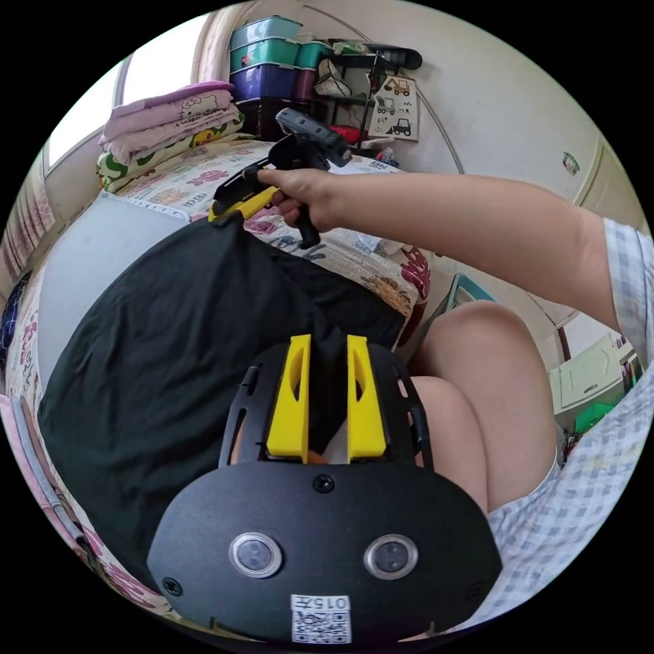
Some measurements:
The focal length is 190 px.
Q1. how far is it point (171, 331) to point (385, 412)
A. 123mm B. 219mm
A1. B

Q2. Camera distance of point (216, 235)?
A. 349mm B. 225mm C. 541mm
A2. B

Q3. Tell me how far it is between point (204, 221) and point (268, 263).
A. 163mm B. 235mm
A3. A

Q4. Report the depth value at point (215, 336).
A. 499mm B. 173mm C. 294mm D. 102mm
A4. B

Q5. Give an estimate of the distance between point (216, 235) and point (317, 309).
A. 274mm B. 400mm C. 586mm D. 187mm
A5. D

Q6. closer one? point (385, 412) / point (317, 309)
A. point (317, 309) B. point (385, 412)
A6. B

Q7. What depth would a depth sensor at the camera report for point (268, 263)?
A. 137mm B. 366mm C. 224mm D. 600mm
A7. C

